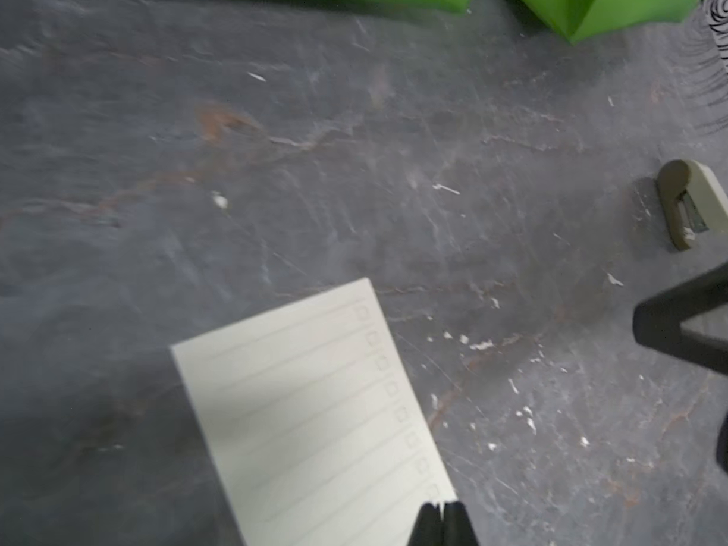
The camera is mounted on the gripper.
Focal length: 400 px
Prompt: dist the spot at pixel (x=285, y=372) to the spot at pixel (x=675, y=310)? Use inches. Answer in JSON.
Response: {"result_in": 5.7}

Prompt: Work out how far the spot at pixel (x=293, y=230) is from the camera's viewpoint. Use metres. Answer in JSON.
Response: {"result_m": 0.157}

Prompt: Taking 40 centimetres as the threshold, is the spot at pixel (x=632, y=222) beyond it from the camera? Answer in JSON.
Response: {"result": false}

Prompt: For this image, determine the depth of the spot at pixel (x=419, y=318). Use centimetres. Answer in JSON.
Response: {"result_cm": 16.9}

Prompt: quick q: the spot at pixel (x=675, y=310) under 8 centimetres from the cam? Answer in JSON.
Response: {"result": false}

